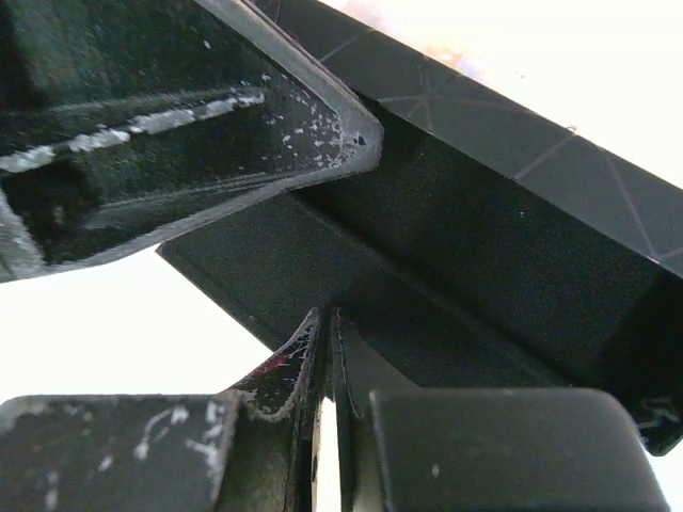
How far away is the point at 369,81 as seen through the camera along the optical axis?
10.9 cm

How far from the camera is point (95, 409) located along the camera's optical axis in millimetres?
33

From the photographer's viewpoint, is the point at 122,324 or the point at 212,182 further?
the point at 122,324

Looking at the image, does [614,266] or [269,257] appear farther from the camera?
[269,257]

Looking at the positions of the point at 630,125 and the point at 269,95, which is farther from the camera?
the point at 630,125

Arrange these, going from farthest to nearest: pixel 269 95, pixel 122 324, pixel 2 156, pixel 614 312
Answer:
1. pixel 122 324
2. pixel 614 312
3. pixel 269 95
4. pixel 2 156

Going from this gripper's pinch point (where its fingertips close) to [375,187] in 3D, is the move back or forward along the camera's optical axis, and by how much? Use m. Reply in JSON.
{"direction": "back", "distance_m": 0.019}

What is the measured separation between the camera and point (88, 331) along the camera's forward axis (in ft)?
0.657

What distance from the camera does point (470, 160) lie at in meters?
0.111

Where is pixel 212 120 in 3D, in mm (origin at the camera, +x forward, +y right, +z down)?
(83, -26, -28)

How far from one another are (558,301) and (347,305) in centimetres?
6.5

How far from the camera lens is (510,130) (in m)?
0.102

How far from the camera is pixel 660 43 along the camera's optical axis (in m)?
0.113

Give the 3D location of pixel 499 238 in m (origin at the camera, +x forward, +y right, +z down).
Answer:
(0.117, 0.044, -0.006)

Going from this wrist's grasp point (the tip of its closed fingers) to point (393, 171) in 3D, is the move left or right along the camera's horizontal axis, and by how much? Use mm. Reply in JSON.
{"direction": "right", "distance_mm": 19}

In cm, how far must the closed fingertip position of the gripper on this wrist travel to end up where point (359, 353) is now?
5.0

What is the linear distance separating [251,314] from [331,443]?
0.060 meters

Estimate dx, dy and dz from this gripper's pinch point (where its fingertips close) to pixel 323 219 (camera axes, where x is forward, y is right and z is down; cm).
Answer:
(-1.0, -0.2, -3.4)

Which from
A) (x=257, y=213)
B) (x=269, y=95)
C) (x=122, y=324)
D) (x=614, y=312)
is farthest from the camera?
(x=122, y=324)

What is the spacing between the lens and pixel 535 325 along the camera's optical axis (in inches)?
4.74

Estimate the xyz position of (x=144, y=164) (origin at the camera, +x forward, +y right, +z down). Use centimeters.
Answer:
(8.4, -4.0, -1.9)

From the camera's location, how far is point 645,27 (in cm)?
11.4

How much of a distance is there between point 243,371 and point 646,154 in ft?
0.517

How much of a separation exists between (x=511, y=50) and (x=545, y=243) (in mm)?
61

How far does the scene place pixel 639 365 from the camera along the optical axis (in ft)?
0.358

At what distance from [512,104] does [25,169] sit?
0.104 meters

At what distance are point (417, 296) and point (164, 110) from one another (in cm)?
8.8
